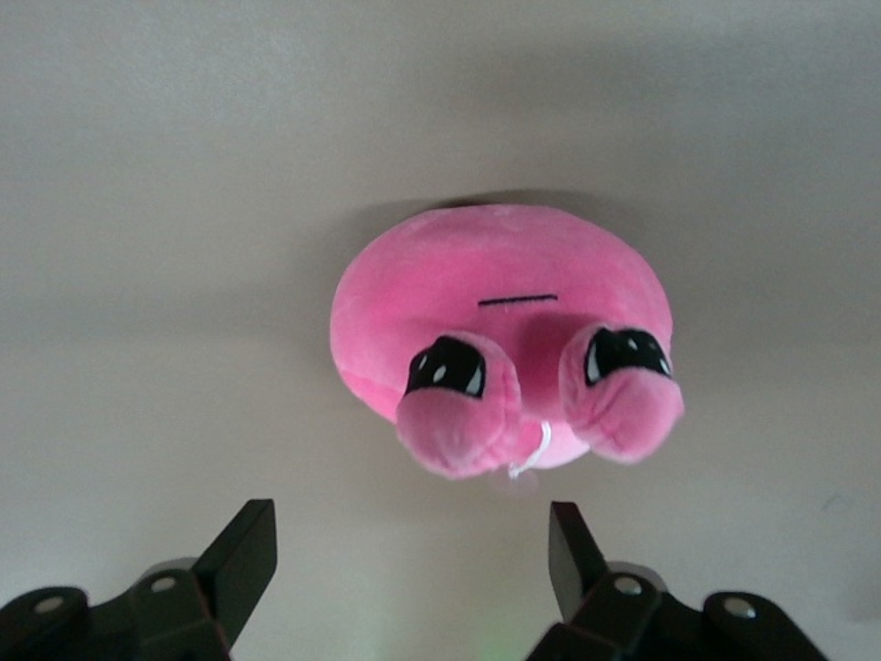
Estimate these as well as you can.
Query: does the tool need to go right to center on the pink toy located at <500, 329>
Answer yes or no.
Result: yes
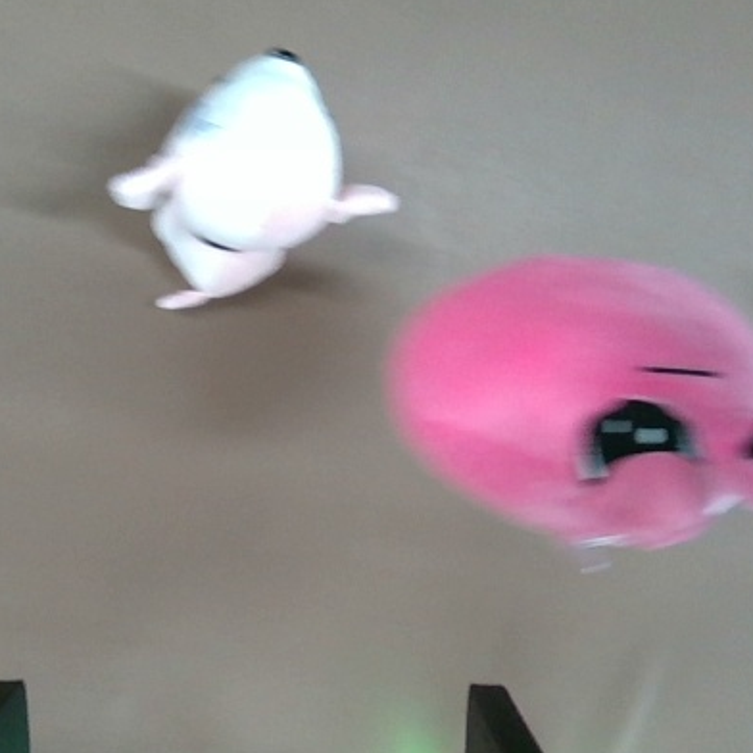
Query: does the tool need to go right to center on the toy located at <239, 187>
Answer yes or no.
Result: no
